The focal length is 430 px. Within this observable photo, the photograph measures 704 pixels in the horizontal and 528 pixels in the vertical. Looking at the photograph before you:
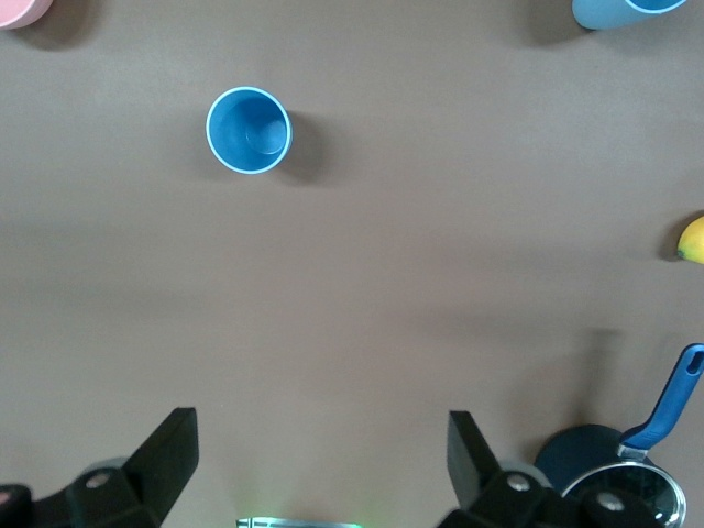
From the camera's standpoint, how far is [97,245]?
21.23 inches

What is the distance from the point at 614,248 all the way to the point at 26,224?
0.75 metres

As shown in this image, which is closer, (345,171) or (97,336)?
(345,171)

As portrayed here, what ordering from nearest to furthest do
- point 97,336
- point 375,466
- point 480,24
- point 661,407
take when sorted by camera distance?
1. point 480,24
2. point 661,407
3. point 97,336
4. point 375,466

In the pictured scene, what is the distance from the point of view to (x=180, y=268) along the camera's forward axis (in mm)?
548

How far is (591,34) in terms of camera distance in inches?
18.63

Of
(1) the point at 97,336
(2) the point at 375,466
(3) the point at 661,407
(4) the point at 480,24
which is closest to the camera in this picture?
(4) the point at 480,24

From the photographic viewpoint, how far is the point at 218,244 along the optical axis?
539 millimetres

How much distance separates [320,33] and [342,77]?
2.04 inches

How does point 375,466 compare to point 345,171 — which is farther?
point 375,466

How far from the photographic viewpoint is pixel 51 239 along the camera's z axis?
0.54 metres

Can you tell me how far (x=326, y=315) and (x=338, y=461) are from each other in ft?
0.78

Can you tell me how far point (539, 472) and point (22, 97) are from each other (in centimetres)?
82.8

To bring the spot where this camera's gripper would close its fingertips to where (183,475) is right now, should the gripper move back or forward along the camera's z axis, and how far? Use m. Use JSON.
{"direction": "back", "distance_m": 0.025}

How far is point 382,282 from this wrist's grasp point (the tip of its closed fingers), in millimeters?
394

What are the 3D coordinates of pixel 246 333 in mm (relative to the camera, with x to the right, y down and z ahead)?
(-146, 92, 574)

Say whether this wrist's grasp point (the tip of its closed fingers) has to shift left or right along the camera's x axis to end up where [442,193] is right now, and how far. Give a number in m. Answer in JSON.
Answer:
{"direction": "right", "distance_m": 0.118}

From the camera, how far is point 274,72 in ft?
1.58

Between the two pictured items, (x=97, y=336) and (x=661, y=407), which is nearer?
(x=661, y=407)

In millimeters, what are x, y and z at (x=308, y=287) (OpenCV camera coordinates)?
(-60, 29, 556)

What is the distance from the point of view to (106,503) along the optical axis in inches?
3.82

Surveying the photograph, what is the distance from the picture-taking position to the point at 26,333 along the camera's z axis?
0.57 meters

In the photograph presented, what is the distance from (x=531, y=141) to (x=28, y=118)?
0.60 m

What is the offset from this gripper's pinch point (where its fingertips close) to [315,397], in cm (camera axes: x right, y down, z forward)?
(-4.5, 12.7, 43.9)

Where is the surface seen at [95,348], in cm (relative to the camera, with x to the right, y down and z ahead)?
(-35.7, 11.3, 58.0)

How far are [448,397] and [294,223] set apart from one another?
0.33 meters

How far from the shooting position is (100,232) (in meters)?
0.53
